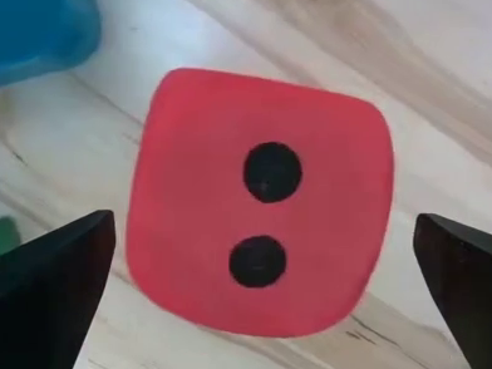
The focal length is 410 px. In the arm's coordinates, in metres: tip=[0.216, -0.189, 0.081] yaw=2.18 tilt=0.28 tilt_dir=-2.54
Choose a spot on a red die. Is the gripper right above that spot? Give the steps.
Red die: pixel (259, 202)
Spot straight below the gripper: (263, 218)
Gap right in the picture ~ -0.002 m
Gap up in the picture ~ 0.005 m
Picture right, in the arm's axes = (cos(yaw), sin(yaw)) = (cos(2.18), sin(2.18)) = (-0.572, 0.820)
Picture up, in the arm's axes = (-sin(yaw), cos(yaw)) = (-0.820, -0.572)
Move = gap right * picture right + gap up * picture up = -0.002 * (-0.572, 0.820) + 0.005 * (-0.820, -0.572) = (-0.003, -0.004) m
Goal = tip + move = (0.216, -0.189) + (-0.003, -0.004) = (0.213, -0.193) m
Distance to move = sqrt((-0.003)**2 + (-0.004)**2) = 0.005 m
Lined up (within 0.02 m)? 0.005 < 0.02, so yes
